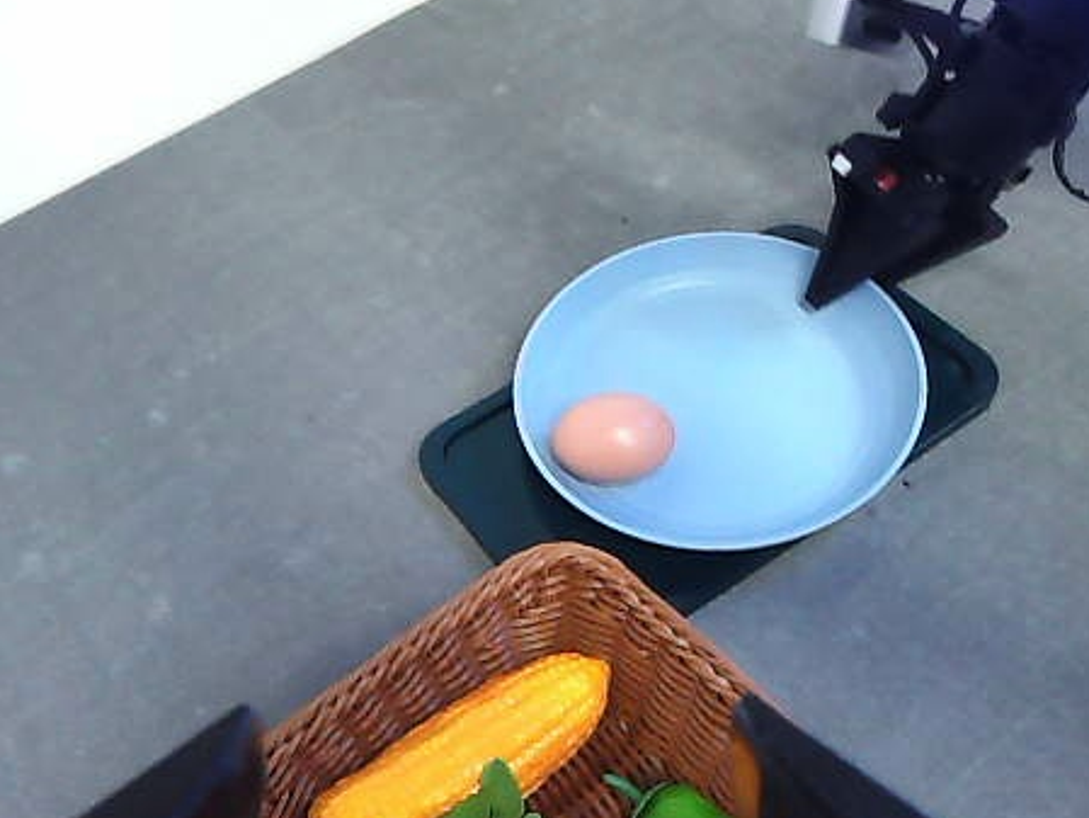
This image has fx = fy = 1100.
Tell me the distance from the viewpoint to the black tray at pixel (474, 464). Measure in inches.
Looks like 23.0 in.
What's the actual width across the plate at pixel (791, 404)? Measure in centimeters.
Looks like 20.7 cm.
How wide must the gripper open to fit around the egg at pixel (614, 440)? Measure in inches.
About 2.5 in, judging by the image.
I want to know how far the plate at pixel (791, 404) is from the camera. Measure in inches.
23.0 in from the camera.
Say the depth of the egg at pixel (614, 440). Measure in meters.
The camera is 0.542 m from the egg at pixel (614, 440).
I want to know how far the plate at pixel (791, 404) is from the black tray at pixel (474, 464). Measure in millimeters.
My estimate is 172 mm.
